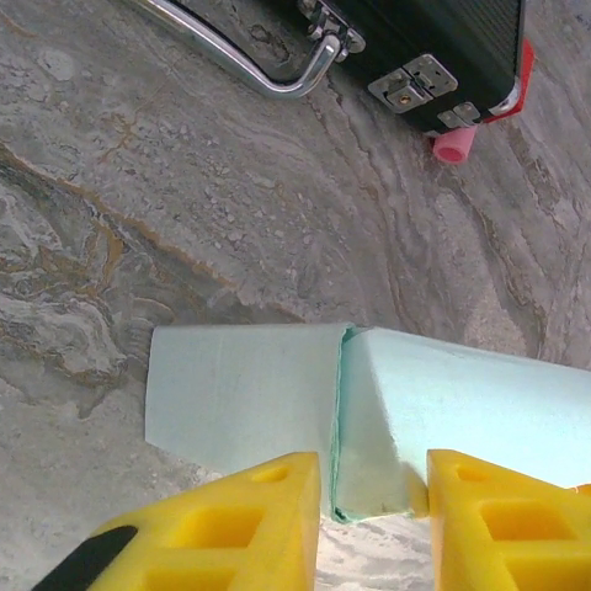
Distance of the paper box at [479, 413] from the lens (inches)? Round it. Digits only. -> 5
Distance of the metal handle at [240, 60] from the lens (inches)? Round it. Digits only. -> 8
Please give the horizontal and the vertical move that line up the jaws with the metal handle at [240, 60]. (in inches) Round it. -> left 2 / up 3
Follow the gripper's pointing line: does it get within 2 inches of the paper box at [479, 413]? (Y/N) -> Y
